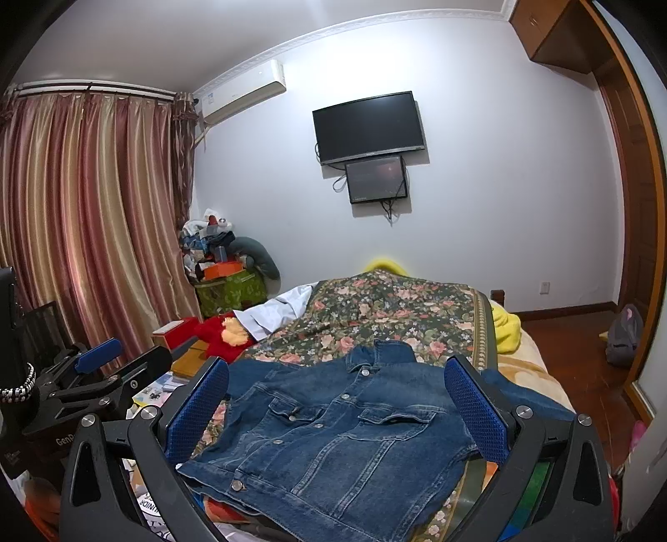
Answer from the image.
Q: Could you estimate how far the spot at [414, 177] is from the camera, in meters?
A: 1.597 m.
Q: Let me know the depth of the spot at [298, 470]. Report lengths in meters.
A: 0.249 m.
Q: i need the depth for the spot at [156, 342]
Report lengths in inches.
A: 44.5 in.
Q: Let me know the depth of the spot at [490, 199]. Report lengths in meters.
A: 1.466 m.
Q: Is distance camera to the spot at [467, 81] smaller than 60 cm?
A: No.
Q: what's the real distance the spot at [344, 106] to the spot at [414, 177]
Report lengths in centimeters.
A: 71.8 cm.
